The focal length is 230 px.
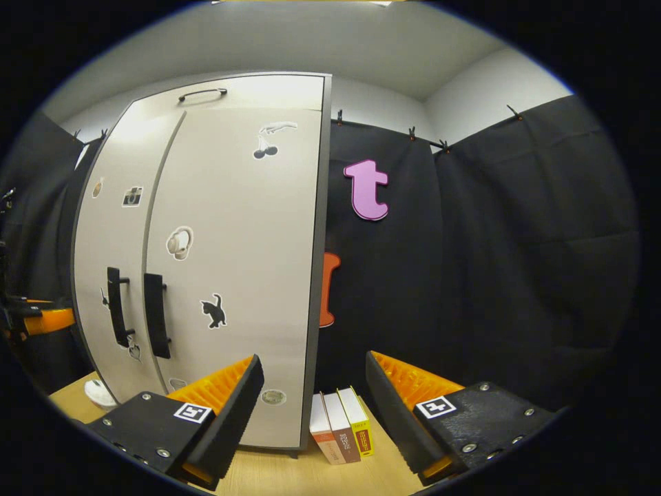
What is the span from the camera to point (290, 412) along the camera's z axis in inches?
10.96

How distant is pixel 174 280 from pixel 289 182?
226 millimetres

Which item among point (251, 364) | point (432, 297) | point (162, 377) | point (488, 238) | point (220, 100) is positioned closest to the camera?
point (251, 364)

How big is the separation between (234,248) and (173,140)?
240 mm

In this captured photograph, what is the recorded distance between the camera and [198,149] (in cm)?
25.7

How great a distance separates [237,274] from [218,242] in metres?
0.06

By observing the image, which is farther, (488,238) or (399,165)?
(399,165)

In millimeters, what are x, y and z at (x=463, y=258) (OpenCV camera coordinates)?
(578, 47, 817)

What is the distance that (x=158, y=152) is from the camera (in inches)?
9.32

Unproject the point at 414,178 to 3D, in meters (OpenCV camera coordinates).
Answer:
(0.388, -0.362, 0.903)

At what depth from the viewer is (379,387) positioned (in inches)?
4.15

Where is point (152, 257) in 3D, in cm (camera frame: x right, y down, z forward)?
(-24.6, 1.3, 22.9)

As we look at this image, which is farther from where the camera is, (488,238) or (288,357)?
(488,238)

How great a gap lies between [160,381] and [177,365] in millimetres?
70

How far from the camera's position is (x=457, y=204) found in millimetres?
871

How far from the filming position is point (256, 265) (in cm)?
27.5

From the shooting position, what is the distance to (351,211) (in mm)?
800

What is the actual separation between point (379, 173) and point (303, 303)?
750 mm

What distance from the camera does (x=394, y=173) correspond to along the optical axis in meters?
0.88

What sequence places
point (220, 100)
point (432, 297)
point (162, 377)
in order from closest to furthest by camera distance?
point (162, 377) < point (220, 100) < point (432, 297)

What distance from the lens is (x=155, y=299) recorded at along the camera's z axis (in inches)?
7.74

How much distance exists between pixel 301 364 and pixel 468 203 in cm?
96.3

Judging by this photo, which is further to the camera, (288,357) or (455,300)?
(455,300)
